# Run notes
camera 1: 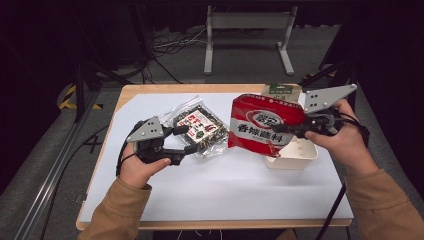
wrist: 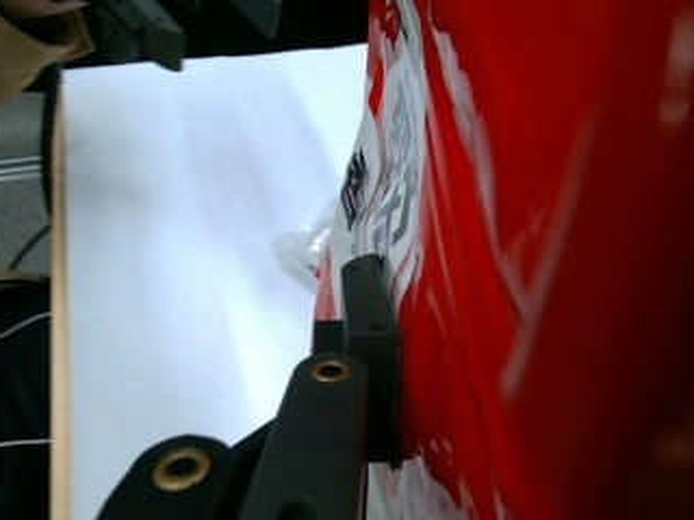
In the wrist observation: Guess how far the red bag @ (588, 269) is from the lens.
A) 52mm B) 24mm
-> A
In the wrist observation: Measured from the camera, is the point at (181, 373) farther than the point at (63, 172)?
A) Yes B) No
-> B
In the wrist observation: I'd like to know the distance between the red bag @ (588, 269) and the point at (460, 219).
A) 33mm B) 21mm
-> B
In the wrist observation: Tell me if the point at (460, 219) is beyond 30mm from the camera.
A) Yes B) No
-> A
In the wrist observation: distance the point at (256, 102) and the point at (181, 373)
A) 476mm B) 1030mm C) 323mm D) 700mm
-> C
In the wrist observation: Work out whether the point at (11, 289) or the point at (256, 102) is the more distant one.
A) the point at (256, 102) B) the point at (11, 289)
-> A
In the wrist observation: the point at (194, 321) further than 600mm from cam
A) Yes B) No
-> B
